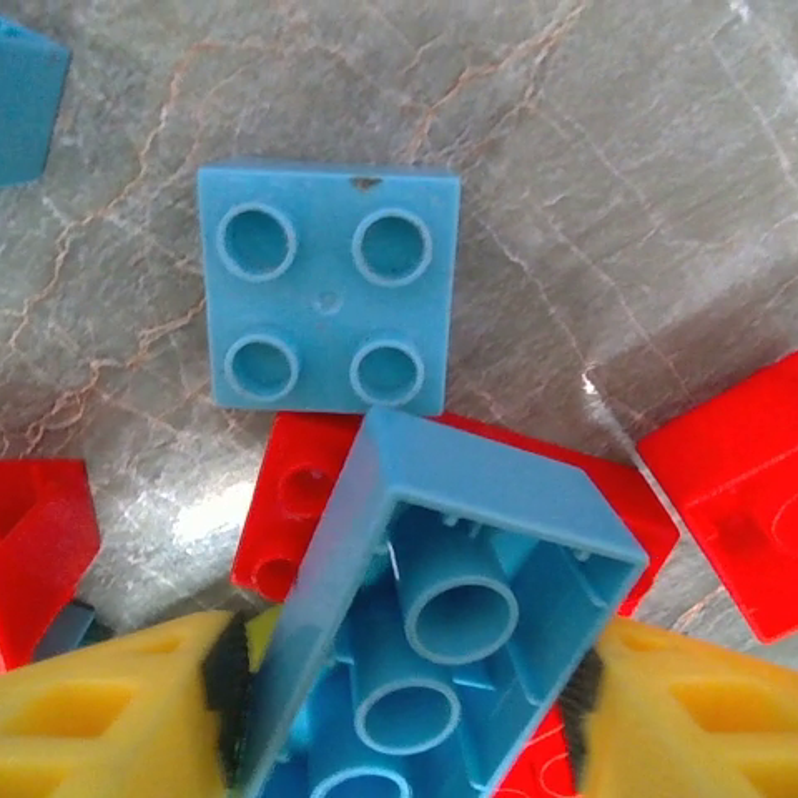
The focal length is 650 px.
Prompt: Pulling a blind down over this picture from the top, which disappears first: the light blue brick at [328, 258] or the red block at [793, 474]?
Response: the light blue brick

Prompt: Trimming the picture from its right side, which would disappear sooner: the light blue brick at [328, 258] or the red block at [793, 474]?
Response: the red block

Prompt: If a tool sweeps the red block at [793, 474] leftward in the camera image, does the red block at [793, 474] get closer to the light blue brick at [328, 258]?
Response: yes

